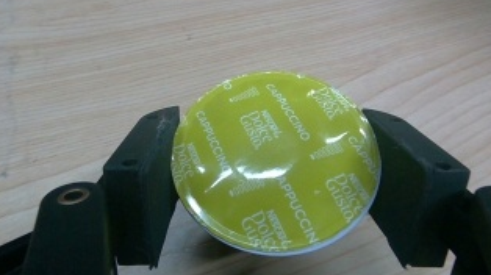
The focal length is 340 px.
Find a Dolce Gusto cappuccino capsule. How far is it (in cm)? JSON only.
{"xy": [275, 163], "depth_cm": 7.5}
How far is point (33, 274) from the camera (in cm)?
4.9
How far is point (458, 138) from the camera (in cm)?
15.0
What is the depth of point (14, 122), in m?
0.152
